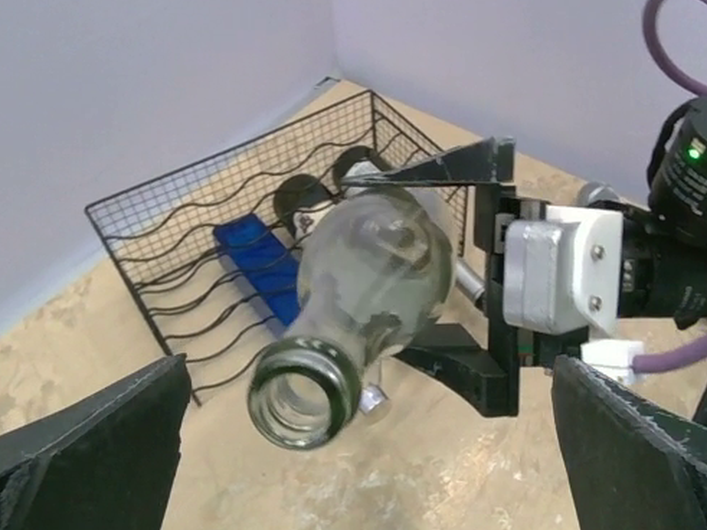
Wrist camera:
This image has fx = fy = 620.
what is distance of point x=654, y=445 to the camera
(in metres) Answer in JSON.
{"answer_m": 0.088}
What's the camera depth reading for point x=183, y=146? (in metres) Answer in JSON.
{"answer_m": 0.901}
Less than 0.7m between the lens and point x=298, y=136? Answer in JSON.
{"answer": false}
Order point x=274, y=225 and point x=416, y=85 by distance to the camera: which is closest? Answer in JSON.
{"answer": "point x=274, y=225"}
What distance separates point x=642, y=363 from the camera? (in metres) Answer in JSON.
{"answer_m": 0.218}
